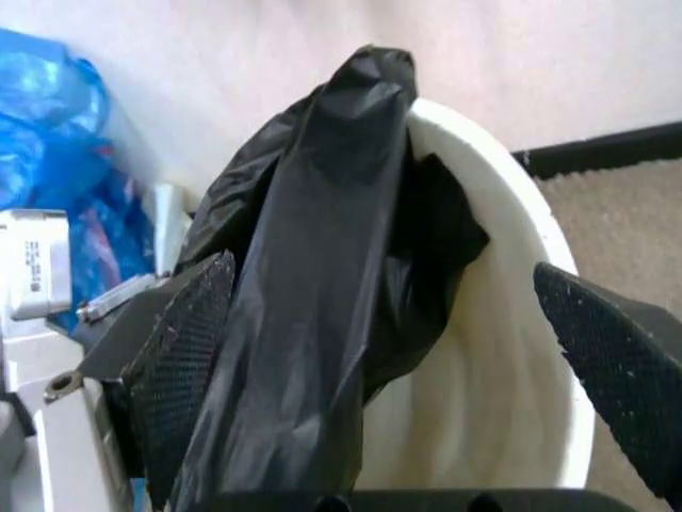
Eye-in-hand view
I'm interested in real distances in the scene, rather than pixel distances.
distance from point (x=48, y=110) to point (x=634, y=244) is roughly 87.1 centimeters
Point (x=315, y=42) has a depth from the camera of 46.5 centimeters.
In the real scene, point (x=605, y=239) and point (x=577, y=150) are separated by 10.8 centimeters, point to point.
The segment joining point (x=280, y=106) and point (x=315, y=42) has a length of 11.0 centimeters.
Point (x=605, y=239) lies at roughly 49.4 centimeters from the camera.
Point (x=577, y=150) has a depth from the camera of 52.0 centimeters.
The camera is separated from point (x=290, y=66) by 49.7 centimeters.
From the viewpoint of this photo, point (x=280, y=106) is 54.8 centimeters away.
